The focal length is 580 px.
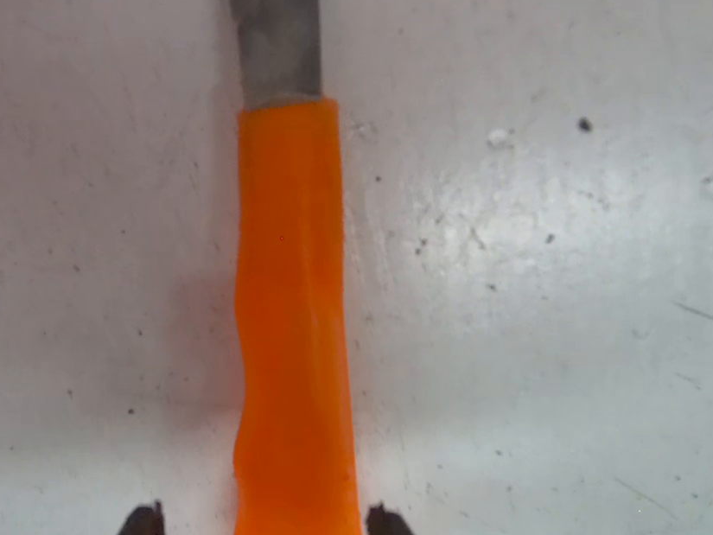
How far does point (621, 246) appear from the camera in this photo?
0.110 meters

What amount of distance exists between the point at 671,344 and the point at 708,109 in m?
0.041

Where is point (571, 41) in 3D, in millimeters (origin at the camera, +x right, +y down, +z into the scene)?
(32, -33, 94)

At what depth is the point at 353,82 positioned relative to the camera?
9.3cm

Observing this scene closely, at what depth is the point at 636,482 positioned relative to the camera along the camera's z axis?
132 mm

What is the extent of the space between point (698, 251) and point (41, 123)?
0.115 m

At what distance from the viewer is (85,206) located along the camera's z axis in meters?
0.095

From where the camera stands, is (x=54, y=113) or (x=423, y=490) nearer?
(x=54, y=113)

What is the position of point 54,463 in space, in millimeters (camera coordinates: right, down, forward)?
(-64, 38, 116)

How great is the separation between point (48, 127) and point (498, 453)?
10.3 centimetres

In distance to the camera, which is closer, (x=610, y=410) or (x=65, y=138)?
(x=65, y=138)

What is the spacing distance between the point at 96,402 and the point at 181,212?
0.140 ft

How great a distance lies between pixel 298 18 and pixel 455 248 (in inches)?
1.81

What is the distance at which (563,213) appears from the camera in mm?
106

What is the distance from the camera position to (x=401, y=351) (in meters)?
0.114

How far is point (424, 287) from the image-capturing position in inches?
4.30

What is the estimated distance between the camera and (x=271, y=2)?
0.085 metres

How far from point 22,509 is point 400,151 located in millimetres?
107

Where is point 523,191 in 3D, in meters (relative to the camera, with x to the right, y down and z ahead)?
(0.027, -0.013, 0.104)

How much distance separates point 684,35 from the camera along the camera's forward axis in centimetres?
9.6

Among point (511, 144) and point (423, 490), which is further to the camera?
point (423, 490)
